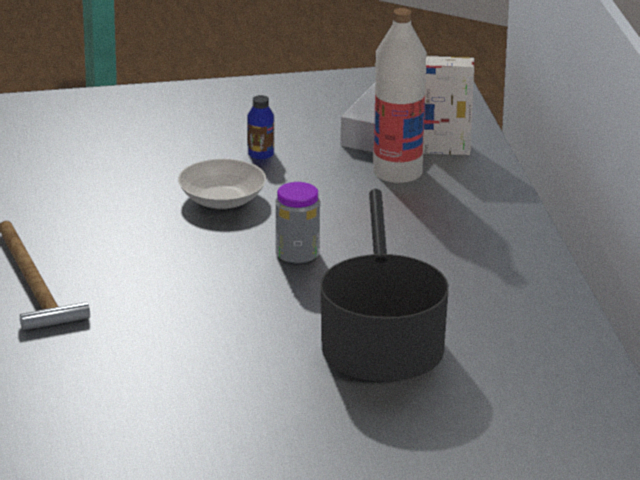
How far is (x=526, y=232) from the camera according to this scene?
421.7cm

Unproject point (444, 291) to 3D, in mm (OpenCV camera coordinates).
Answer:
(195, 81, 3851)

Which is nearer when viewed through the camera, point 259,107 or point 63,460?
point 63,460

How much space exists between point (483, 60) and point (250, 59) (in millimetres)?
638

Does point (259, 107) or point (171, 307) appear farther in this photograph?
point (259, 107)

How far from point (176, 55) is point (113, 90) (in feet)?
6.816

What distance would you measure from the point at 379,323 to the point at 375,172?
0.695 m

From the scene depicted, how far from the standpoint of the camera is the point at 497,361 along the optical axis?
3.851 m

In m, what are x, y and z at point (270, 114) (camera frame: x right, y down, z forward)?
(-0.089, -0.225, 4.419)

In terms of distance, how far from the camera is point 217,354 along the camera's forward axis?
3.861 m

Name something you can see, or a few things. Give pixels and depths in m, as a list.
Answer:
- hammer (39, 288): 3.986 m
- bowl (221, 182): 4.350 m

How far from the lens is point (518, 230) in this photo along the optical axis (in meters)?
4.223

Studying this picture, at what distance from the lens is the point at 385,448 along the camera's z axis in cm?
363.6

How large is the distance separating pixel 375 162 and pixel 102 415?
89.7 centimetres

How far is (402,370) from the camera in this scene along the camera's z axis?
149.28 inches

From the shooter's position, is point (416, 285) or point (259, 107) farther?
point (259, 107)

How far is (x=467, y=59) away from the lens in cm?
440.9

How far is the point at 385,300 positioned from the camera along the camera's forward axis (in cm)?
394.8
